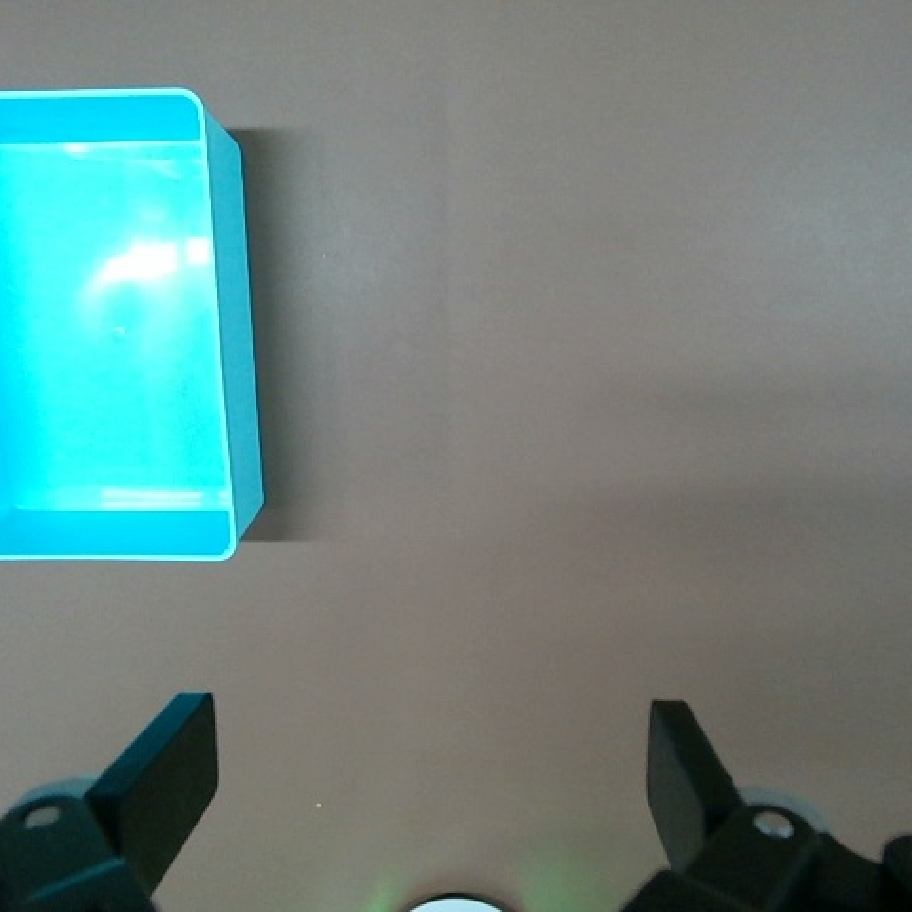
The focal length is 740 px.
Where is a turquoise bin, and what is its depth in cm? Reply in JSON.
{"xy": [57, 232], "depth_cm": 59.1}
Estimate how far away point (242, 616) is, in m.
0.66
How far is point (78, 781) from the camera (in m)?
0.69
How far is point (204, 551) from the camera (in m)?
0.55
